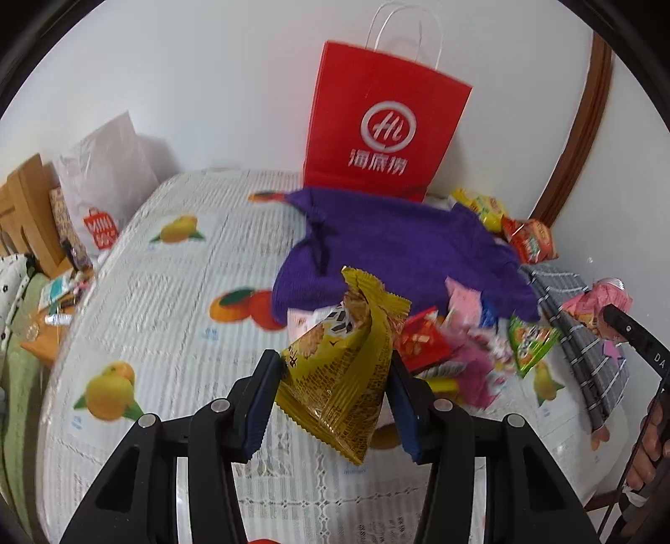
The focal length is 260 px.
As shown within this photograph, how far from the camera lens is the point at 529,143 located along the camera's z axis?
426mm

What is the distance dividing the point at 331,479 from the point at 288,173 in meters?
0.512

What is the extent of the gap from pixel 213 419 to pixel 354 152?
15.65 inches

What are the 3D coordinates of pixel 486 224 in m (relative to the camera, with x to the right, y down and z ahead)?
(0.327, -0.140, 0.458)

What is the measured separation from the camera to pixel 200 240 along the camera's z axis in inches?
12.04

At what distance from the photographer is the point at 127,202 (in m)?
0.348

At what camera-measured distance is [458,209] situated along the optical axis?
1.453 feet

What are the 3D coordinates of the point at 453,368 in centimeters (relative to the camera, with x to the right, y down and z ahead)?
(9.4, 5.9, 17.5)

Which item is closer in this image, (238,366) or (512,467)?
(512,467)

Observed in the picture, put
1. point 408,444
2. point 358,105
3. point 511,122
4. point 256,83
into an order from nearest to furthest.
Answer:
point 408,444
point 358,105
point 256,83
point 511,122

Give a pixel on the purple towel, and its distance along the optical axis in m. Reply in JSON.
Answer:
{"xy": [401, 247], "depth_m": 0.361}

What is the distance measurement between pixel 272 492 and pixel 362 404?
0.407 ft

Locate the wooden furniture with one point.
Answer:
(29, 218)

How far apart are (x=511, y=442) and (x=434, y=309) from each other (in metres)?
0.203

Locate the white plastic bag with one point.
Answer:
(104, 184)

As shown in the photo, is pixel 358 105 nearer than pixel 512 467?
No

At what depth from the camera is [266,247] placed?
0.317m

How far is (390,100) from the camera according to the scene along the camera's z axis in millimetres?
285

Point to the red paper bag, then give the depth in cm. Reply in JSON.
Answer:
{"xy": [381, 129], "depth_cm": 32.7}

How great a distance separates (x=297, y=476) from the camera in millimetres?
153

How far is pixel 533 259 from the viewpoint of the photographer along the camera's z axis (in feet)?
1.348

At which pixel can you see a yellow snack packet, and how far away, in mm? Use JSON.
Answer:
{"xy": [344, 359], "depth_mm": 92}

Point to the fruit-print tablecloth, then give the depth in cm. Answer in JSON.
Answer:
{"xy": [167, 301], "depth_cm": 23.4}
